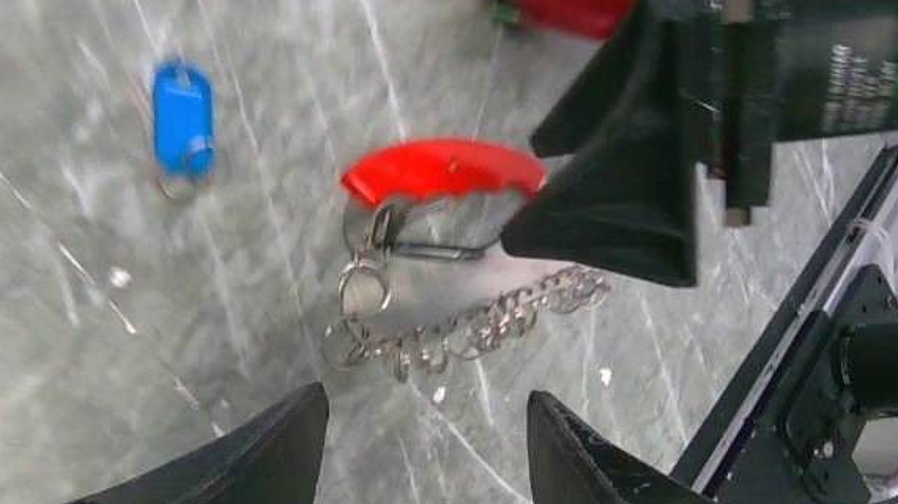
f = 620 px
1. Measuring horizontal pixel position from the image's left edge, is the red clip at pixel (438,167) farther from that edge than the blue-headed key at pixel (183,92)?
yes
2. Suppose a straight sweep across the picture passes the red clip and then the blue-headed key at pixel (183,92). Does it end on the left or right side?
left
